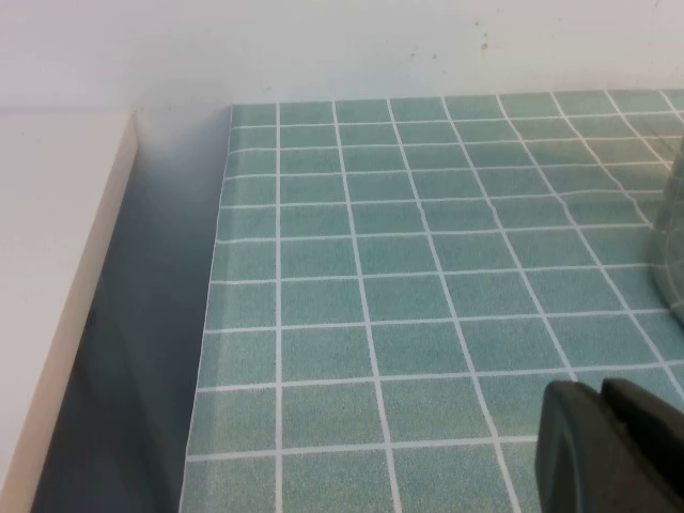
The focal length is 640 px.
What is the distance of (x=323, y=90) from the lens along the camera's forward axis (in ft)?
1.821

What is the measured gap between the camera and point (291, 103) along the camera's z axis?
0.560 meters

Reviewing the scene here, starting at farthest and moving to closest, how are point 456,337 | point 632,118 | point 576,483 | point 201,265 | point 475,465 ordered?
point 201,265 > point 632,118 > point 456,337 > point 475,465 > point 576,483

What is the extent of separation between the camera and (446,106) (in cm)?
55.7

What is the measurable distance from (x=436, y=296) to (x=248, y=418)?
0.128 m

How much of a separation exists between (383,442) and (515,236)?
0.593 feet

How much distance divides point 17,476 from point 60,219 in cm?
19.2

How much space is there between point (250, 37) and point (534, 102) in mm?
248

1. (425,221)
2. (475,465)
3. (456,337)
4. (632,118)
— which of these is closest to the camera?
(475,465)

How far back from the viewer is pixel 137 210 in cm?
61.4

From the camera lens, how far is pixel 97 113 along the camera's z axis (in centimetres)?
55.1

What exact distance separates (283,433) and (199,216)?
0.373m

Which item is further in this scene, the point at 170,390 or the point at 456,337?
the point at 170,390

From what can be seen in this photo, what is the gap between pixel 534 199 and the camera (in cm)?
44.2

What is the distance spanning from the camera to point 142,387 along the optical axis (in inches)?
27.10

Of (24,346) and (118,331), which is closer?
(24,346)

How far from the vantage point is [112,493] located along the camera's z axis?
2.061 feet

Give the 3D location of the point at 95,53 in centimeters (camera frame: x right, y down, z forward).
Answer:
(-19.4, -17.0, 52.1)

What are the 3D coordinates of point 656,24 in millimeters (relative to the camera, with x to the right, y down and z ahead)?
(268, -204, 547)

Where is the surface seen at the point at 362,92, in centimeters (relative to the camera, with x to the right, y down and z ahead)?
(2.2, -15.0, 56.0)

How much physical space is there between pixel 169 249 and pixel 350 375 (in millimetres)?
379

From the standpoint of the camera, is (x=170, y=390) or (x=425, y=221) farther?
(x=170, y=390)

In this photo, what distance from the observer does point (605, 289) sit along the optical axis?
365 mm
